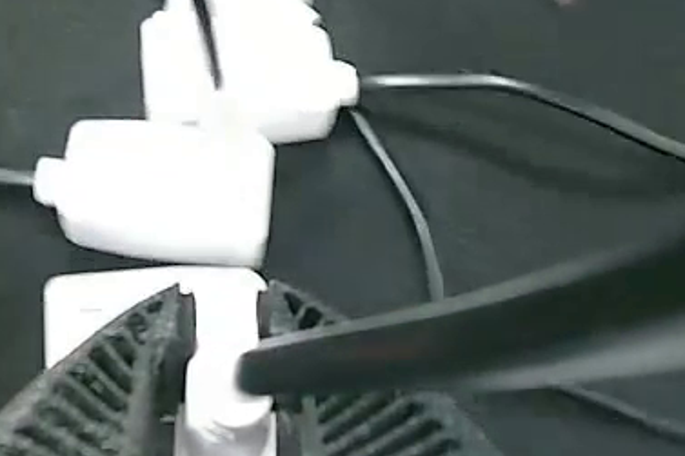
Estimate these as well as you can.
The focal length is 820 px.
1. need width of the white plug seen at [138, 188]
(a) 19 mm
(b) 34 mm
b
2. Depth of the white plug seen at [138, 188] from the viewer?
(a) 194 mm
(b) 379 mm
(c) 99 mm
a
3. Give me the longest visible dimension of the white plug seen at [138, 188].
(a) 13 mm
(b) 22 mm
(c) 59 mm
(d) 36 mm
c
